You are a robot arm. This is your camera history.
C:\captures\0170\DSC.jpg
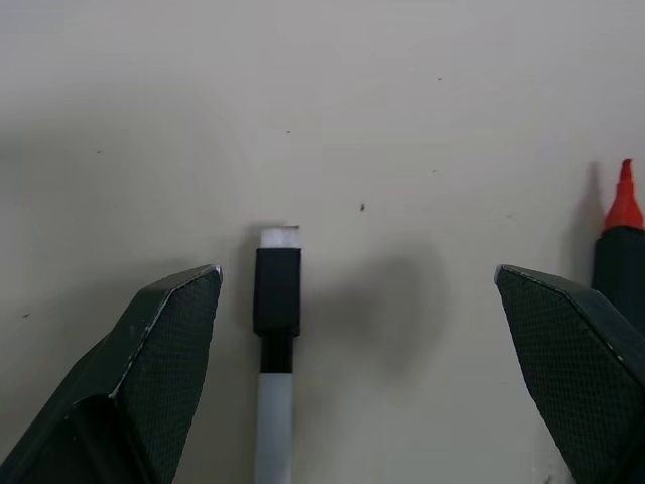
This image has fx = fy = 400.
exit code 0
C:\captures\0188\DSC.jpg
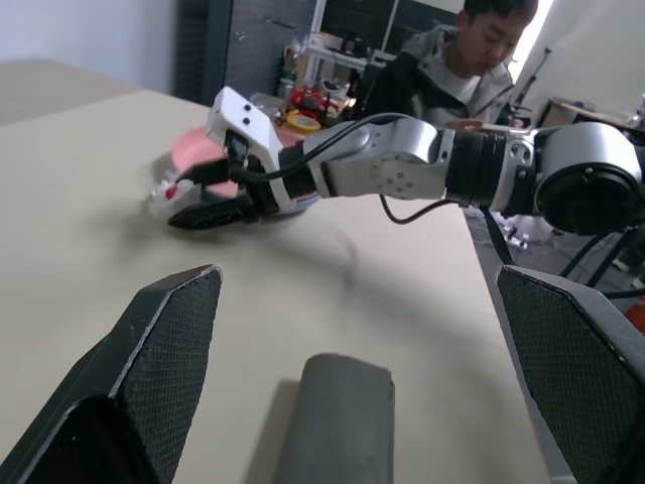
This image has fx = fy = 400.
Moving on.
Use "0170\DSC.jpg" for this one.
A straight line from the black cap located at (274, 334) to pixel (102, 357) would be 2.1in long.
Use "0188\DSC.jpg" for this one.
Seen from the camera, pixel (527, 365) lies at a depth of 3.5in.
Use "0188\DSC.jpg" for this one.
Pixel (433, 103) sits 43.6in from the camera.
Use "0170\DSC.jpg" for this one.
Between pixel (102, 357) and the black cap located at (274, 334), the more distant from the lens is the black cap located at (274, 334).
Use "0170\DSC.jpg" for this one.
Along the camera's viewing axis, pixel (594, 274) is 5.1in out.
